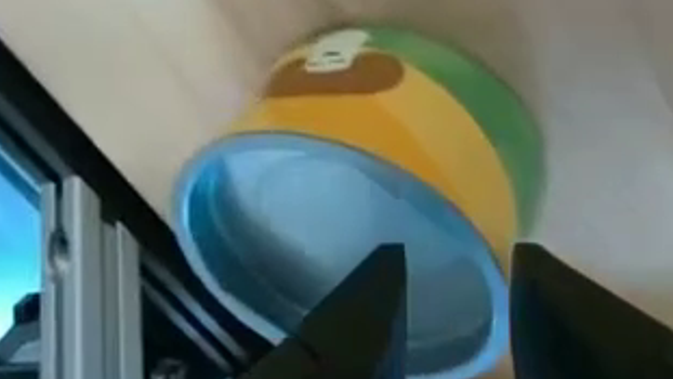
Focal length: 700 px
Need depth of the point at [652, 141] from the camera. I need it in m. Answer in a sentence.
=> The distance from the camera to the point at [652, 141] is 0.123 m.
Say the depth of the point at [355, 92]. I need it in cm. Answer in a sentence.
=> The point at [355, 92] lies at roughly 11.9 cm from the camera.
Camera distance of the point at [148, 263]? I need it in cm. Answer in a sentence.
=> Seen from the camera, the point at [148, 263] lies at a depth of 22.8 cm.
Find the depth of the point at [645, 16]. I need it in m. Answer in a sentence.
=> The distance from the camera to the point at [645, 16] is 0.108 m.
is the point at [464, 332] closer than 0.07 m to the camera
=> no
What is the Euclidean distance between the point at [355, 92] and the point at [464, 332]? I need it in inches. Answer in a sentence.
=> distance from the point at [355, 92] to the point at [464, 332] is roughly 2.1 in
